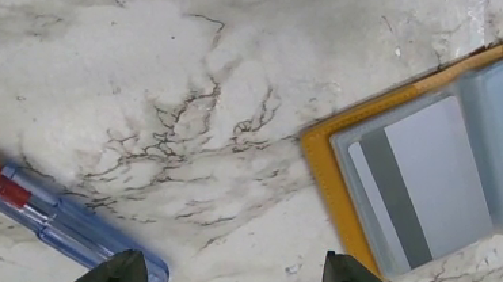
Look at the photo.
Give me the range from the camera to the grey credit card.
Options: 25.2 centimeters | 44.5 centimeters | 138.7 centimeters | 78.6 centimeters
25.2 centimeters

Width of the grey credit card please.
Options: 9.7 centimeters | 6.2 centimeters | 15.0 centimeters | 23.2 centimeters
6.2 centimeters

